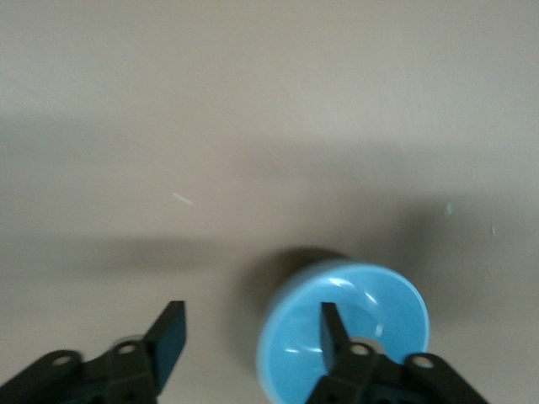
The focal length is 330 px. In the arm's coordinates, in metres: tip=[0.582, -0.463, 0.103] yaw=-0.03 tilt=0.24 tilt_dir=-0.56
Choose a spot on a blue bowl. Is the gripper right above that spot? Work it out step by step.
Blue bowl: pixel (382, 309)
Spot straight below the gripper: (233, 259)
Error right in the image ≈ 0.115 m
Error up in the image ≈ -0.043 m
Image right, in the arm's axes = (cos(yaw), sin(yaw)) = (cos(-0.03), sin(-0.03)) = (1.000, -0.030)
Image up, in the arm's axes = (-sin(yaw), cos(yaw)) = (0.030, 1.000)
Move = error right × image right + error up × image up = 0.115 × (1.000, -0.030) + (-0.043) × (0.030, 1.000) = (0.114, -0.046) m
Target = tip + move = (0.582, -0.463) + (0.114, -0.046) = (0.696, -0.509) m
Distance to move = √(0.114² + (-0.046)²) = 0.123 m
Lined up (within 0.02 m)? 0.123 ≥ 0.02, so no
